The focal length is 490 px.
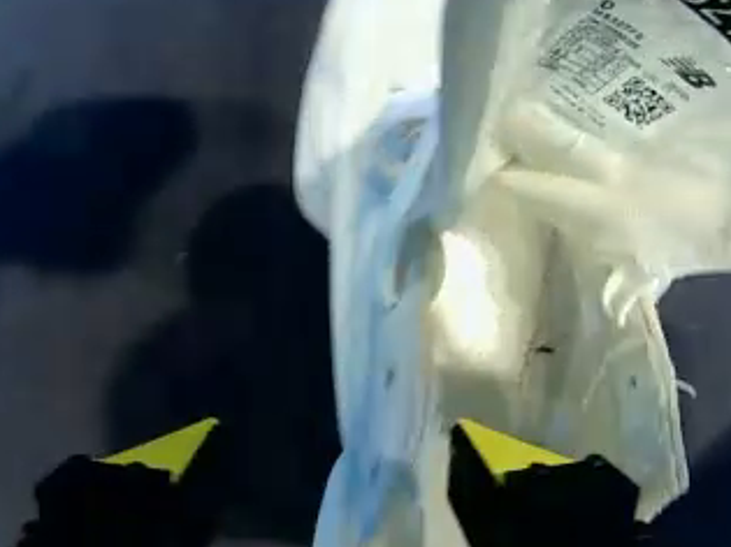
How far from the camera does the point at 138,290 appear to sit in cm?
18.5

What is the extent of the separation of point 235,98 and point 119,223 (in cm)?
7.1

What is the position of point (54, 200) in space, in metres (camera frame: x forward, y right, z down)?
(0.183, -0.137, -0.030)

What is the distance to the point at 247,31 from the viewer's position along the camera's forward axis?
18.9 centimetres

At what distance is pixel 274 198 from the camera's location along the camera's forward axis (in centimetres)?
18.9

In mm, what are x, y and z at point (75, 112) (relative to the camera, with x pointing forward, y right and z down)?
(184, -130, -71)

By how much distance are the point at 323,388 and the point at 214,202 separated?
85 millimetres

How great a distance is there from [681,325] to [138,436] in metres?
0.249

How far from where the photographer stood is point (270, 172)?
189 millimetres

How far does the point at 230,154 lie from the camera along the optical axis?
18.8 cm

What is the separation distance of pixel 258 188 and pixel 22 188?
0.377 ft

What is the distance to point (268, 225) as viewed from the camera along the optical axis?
18.8cm

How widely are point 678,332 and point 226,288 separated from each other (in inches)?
8.05

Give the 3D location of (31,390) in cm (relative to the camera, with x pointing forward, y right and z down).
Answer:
(18.2, -15.1, 5.7)

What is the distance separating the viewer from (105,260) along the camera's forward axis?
18.4 cm

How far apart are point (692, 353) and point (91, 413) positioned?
10.92 inches

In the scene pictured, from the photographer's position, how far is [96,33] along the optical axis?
184 millimetres

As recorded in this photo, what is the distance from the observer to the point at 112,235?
0.185 meters
